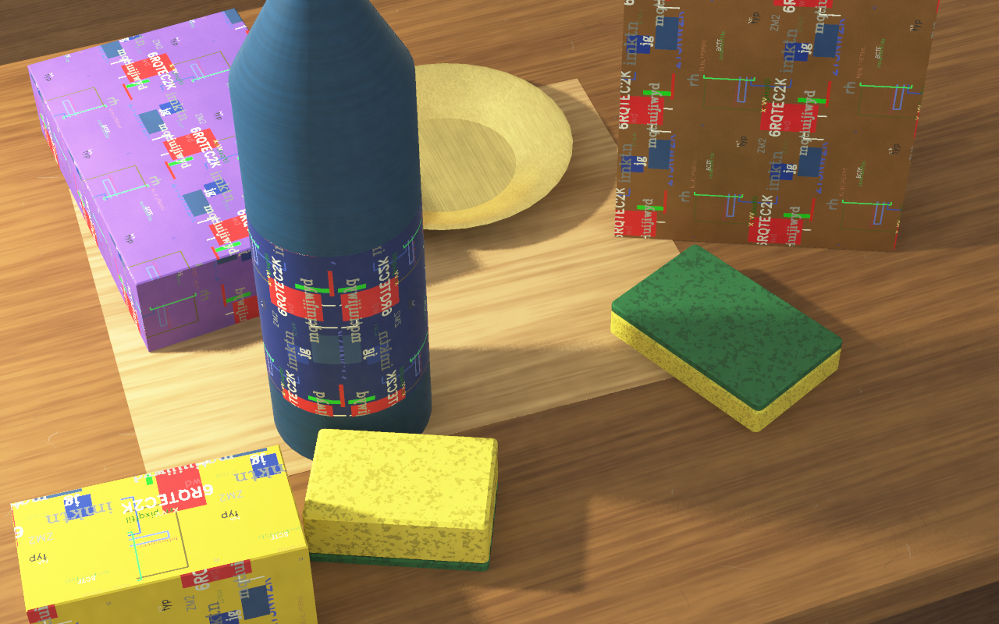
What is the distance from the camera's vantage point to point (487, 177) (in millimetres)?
1220

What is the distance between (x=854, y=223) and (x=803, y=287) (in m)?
0.05

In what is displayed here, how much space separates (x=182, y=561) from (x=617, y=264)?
36.3cm

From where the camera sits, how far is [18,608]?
993 mm

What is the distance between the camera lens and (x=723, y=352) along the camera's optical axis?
1.08 metres

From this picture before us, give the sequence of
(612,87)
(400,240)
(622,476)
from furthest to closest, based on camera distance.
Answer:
(612,87), (622,476), (400,240)

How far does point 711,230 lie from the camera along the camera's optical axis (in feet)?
3.85

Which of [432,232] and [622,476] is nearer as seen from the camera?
[622,476]

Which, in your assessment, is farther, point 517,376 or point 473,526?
point 517,376

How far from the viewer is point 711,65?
1088 mm

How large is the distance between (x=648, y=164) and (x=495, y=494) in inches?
9.17

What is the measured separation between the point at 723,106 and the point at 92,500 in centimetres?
41.6

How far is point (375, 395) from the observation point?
1023mm

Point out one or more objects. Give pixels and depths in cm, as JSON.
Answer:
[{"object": "sponge", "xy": [726, 337], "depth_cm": 109.1}]

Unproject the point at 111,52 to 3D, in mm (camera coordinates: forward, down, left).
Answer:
(1231, -163, 243)

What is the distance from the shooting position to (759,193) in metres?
1.15

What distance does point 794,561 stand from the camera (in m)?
1.01

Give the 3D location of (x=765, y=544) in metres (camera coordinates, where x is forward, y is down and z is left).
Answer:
(1.018, 0.121, -0.138)
